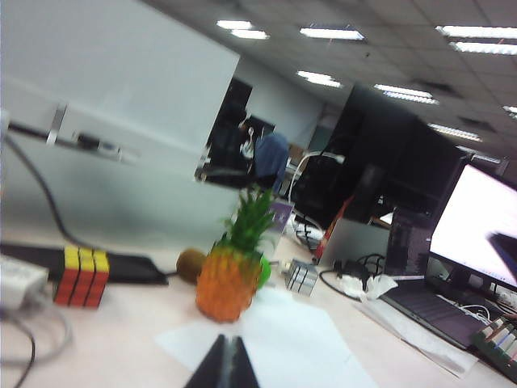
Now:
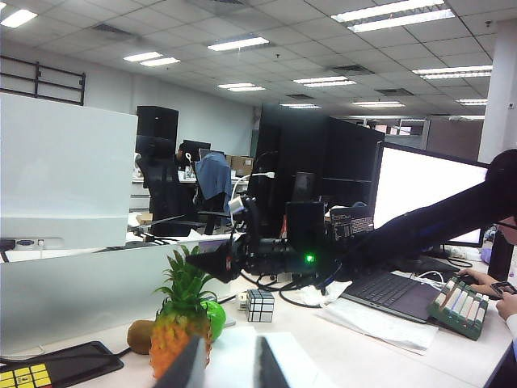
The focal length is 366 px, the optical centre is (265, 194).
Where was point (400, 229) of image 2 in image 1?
moved
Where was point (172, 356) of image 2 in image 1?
[219, 287]
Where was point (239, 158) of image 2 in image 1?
[297, 148]
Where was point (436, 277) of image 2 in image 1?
[482, 313]
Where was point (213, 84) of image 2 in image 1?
[294, 69]
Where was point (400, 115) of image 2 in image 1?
[475, 149]
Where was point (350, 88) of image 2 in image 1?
[431, 107]
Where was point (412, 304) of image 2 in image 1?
[453, 328]
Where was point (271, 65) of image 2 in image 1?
[358, 63]
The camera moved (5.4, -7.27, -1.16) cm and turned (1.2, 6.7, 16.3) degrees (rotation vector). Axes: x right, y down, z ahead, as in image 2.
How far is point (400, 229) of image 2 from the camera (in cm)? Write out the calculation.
Match in image 1: it moved, so can't triangulate
Estimated depth ≈ 48.6 cm
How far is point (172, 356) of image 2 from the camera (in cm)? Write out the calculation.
Match in image 1: (219, 287)
Lens distortion: small
With the camera's turn undone = (219, 287) rotated by (-1.2, -6.7, -16.3) degrees = (205, 312)
Shift in y = 312 - 356 = -44 px
Pixels from centre = 312 - 194 = 118 px
Depth = (focal length · move down - pixels from centre · move ahead) / shift = (366 · (-7.27) - 118 · (-1.16)) / (-44) = (-2660.82 - (-136.88)) / (-44) = -2523.94 / (-44) = 57.4 cm
